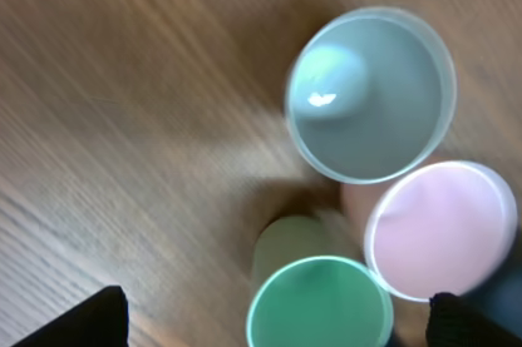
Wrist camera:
Prompt: How far does the light blue cup sit to either side of the jaws?
A. right: 5.6 centimetres B. left: 5.6 centimetres
Response: A

Prompt: Quick check: fingertips to the light blue cup, along the approach axis, how far?
A. 67.8 centimetres B. 28.0 centimetres C. 18.0 centimetres D. 43.6 centimetres
Response: C

